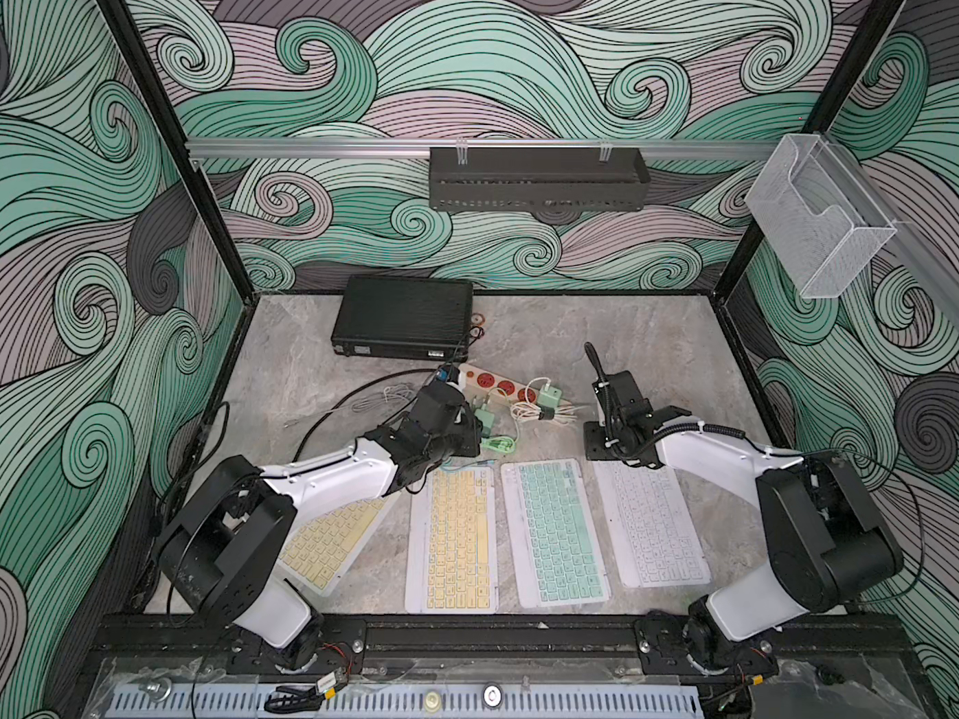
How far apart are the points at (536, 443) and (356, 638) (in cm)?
44.9
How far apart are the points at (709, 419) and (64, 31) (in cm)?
126.7
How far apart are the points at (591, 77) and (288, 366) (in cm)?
83.4
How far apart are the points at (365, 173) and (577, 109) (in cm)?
43.6
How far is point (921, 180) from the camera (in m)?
0.74
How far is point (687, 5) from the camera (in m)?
0.81
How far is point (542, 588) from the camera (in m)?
0.81
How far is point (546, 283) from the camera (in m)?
1.27
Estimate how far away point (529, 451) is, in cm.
97.2
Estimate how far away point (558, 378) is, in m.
1.08
